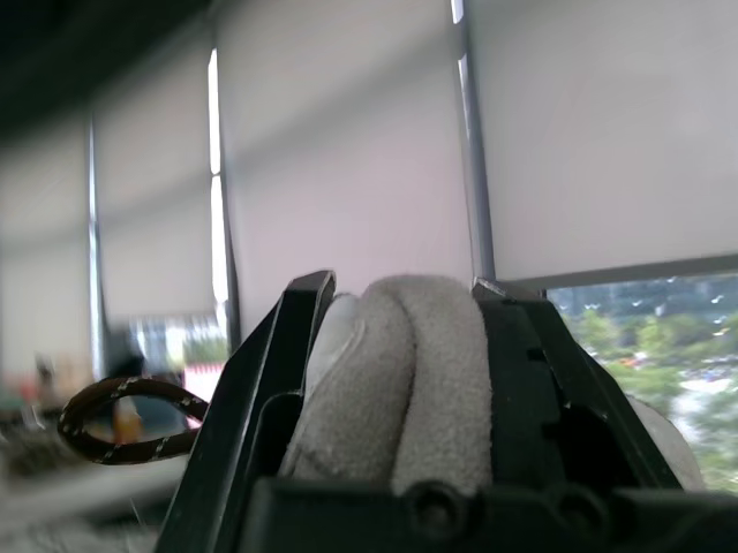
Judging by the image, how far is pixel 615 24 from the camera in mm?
825

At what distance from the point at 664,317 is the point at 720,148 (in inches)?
13.02

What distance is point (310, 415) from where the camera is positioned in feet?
0.198

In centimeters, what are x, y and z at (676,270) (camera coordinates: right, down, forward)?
(56.3, -1.1, 82.3)

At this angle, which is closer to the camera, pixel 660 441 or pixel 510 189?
pixel 660 441

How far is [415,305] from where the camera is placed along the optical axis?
6.8 centimetres

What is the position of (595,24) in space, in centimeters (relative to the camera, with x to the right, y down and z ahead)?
(42.6, -47.5, 84.6)

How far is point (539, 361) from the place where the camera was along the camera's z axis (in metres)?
0.068

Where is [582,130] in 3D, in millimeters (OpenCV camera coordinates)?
(419, -287, 885)

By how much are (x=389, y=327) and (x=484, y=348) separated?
0.58 inches

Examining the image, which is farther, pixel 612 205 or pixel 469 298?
pixel 612 205

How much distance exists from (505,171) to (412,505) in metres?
1.028

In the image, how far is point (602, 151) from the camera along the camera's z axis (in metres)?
0.868

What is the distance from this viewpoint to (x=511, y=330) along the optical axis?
73 millimetres

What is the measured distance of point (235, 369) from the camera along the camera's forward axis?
0.221 feet

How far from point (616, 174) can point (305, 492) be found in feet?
3.150

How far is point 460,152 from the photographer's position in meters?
1.087

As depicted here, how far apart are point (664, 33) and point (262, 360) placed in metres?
0.986

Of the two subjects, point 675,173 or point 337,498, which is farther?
point 675,173

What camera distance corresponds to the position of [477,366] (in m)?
0.063

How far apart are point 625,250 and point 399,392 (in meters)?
0.946

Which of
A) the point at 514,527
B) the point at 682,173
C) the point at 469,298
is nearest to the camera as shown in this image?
the point at 514,527

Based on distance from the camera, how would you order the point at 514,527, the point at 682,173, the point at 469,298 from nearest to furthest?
the point at 514,527
the point at 469,298
the point at 682,173
